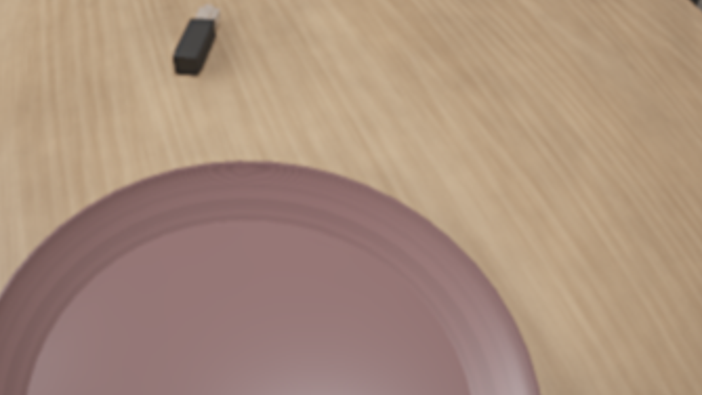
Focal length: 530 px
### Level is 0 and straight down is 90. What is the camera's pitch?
approximately 54 degrees

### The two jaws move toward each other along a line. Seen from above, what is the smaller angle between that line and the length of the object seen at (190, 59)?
approximately 87 degrees

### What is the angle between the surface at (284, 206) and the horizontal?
approximately 34 degrees

